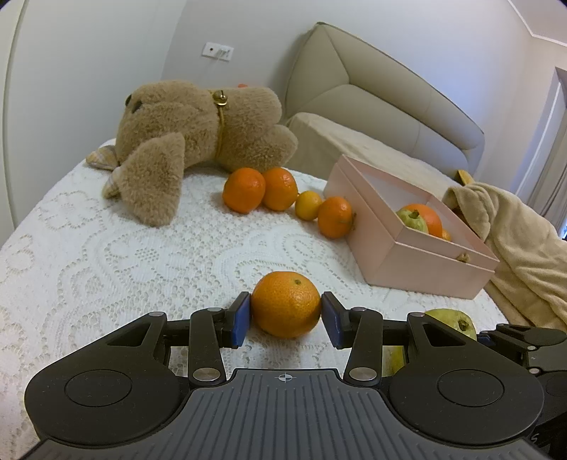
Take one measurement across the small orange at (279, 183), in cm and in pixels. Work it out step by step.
Actual size ≈ 4.7 cm
Opposite edges: (279, 211), (280, 167)
Apparent size = sqrt((280 - 279)^2 + (211 - 167)^2) = 44 px
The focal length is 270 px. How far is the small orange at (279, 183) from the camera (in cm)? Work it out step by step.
Distance from the camera = focal length * actual size / apparent size = 270 * 4.7 / 44 = 28.8 cm
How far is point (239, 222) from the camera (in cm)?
25.0
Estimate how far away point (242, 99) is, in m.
0.263
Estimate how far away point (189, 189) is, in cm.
26.7
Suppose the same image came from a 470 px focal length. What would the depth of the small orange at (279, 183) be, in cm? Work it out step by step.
Distance from the camera = focal length * actual size / apparent size = 470 * 4.7 / 44 = 50.2 cm
